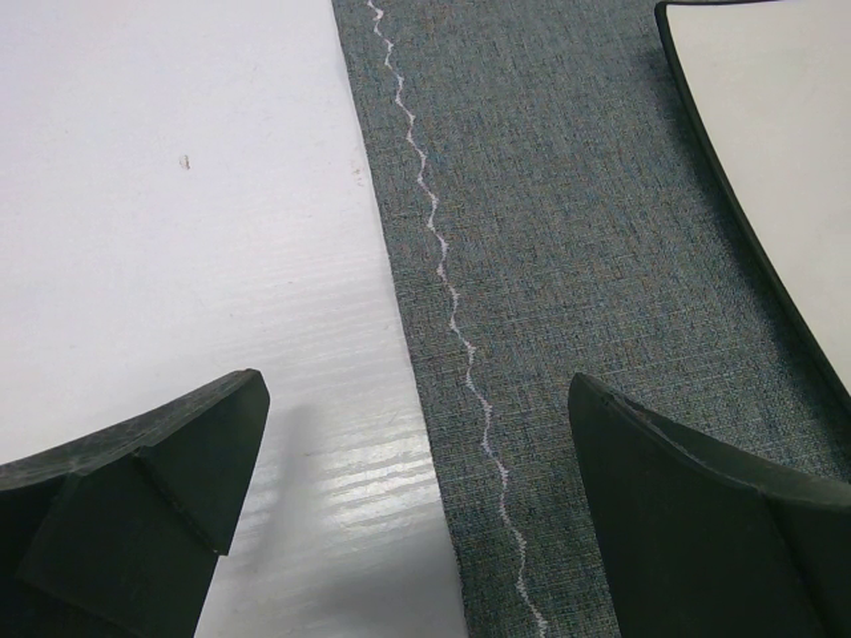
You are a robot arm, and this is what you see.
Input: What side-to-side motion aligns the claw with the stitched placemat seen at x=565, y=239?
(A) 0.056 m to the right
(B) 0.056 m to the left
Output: A
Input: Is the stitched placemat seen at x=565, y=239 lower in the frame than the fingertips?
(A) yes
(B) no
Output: B
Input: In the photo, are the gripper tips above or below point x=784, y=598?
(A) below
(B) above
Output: B
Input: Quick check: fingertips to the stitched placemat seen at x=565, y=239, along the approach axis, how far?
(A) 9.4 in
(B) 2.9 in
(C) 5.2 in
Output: B
